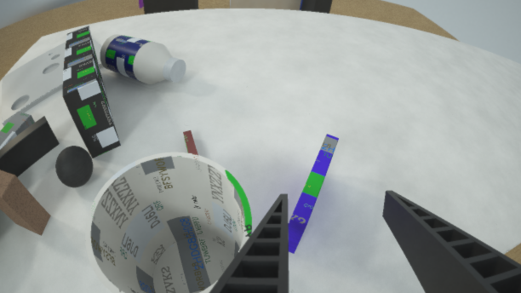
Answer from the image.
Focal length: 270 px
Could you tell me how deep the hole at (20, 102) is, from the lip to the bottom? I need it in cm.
0.6 cm
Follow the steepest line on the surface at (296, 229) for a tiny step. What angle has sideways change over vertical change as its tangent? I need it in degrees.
0°
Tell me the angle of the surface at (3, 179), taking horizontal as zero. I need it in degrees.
0°
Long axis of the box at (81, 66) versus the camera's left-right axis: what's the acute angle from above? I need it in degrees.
56°
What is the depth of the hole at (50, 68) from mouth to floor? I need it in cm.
0.5 cm
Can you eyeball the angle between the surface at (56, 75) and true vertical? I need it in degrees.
89°
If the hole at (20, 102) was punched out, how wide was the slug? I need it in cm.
3.8 cm
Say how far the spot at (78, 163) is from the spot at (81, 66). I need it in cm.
9.9 cm
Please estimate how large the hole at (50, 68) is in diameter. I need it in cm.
3.6 cm
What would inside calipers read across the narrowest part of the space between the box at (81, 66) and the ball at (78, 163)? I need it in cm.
0.7 cm
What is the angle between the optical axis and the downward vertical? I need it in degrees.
44°
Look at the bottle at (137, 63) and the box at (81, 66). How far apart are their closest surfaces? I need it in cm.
0.5 cm
